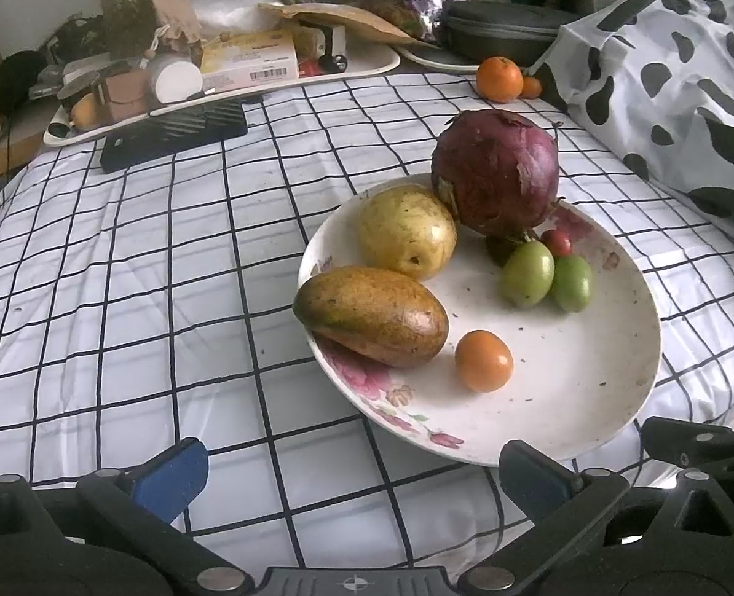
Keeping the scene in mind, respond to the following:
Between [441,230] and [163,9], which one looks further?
[163,9]

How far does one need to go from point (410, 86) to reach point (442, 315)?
0.35 metres

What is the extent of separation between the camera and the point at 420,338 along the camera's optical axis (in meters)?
0.20

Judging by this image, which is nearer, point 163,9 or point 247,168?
point 247,168

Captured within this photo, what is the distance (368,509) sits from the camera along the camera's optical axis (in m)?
0.19

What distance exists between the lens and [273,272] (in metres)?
0.28

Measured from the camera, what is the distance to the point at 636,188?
1.192 ft

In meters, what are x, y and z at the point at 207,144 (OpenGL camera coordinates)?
(-0.148, 0.147, -0.396)

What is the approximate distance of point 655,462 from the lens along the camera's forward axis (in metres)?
0.20

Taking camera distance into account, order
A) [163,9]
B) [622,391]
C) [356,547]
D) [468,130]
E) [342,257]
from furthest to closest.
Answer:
[163,9] → [342,257] → [468,130] → [622,391] → [356,547]

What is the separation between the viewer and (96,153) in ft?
1.30

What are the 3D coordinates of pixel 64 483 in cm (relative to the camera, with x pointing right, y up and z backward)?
(-15.5, -9.2, -18.2)

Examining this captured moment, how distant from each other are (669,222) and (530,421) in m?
0.26

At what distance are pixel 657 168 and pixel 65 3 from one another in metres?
1.18

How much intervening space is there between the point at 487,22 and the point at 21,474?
0.59 metres

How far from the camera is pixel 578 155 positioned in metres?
0.39

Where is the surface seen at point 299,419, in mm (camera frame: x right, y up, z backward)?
(-33, -59, -215)

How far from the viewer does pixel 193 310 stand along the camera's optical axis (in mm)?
260

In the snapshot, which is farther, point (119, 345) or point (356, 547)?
point (119, 345)

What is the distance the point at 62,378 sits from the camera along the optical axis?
0.22m

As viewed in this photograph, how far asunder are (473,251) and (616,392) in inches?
4.92

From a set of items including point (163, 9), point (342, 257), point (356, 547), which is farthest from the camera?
point (163, 9)

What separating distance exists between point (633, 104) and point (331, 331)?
41.6 centimetres
